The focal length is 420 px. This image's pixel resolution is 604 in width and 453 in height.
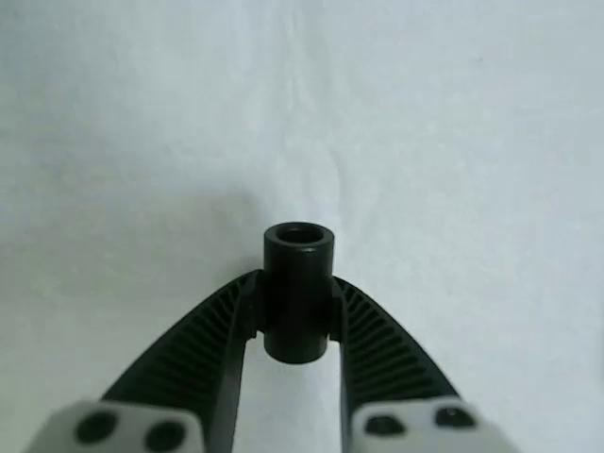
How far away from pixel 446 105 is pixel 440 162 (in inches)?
0.76

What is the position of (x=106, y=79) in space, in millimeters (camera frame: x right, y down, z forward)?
(-67, -48, 140)

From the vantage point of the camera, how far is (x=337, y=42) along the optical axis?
0.141 meters

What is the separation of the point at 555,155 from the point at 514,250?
0.117 feet

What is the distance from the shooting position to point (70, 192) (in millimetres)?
144

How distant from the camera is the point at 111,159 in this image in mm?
143

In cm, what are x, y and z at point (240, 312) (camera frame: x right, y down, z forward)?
(-1.9, 2.3, 11.3)

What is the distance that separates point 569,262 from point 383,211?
70 mm

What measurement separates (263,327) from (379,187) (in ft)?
0.201

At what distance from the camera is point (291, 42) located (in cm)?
14.1

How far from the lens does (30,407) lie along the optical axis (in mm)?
153

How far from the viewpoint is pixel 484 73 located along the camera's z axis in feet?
0.473

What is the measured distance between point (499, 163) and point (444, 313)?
0.185 ft

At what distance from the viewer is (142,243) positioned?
0.147 meters

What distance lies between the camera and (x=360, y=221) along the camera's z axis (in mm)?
148

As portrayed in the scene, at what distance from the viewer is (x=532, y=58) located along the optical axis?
14.4 centimetres

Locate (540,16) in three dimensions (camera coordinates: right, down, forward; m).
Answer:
(0.077, -0.071, 0.143)
